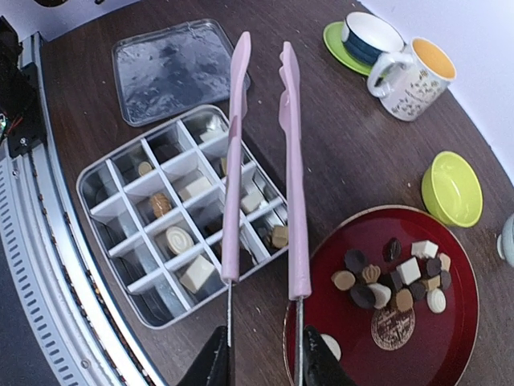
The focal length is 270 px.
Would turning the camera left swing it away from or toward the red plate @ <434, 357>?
Away from.

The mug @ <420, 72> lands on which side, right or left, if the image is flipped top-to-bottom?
Right.

